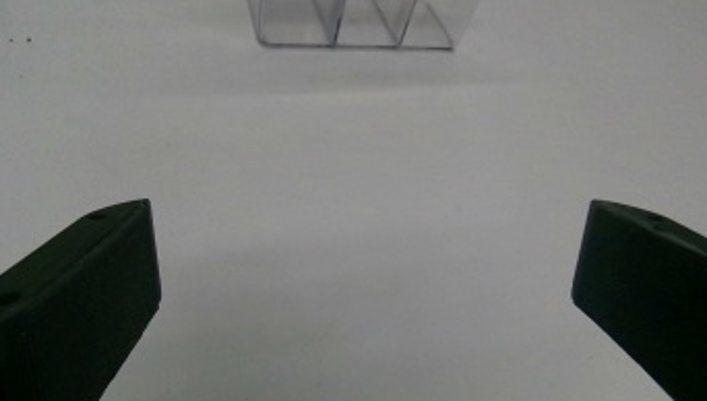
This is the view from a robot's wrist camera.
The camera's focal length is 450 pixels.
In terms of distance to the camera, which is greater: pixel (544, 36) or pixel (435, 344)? Pixel (544, 36).
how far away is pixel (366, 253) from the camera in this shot 18.4 cm.
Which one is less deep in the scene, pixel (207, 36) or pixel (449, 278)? Pixel (449, 278).
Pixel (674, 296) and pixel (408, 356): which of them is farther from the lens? Pixel (408, 356).
